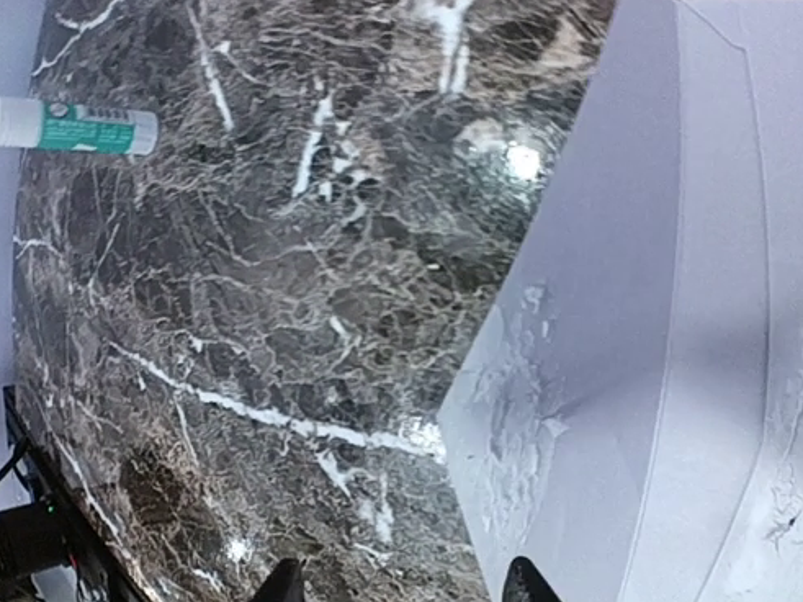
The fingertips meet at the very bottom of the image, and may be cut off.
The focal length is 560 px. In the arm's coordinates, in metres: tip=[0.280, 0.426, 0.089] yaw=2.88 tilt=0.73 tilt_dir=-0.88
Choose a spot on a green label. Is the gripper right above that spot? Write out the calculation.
Green label: at (69, 130)
Where the gripper would land: (554, 470)
Gap right in the image ~ -0.211 m
Gap up in the image ~ 0.128 m
Image right, in the arm's axes = (cos(yaw), sin(yaw)) = (cos(2.88), sin(2.88)) = (-0.966, 0.259)
Image up, in the arm's axes = (-sin(yaw), cos(yaw)) = (-0.259, -0.966)
Move = gap right * image right + gap up * image up = -0.211 * (-0.966, 0.259) + 0.128 * (-0.259, -0.966) = (0.171, -0.178) m
Target = tip + move = (0.280, 0.426) + (0.171, -0.178) = (0.451, 0.248) m
Length of the move = sqrt(0.171**2 + (-0.178)**2) = 0.247 m
Lined up (within 0.02 m)? 0.247 >= 0.02, so no
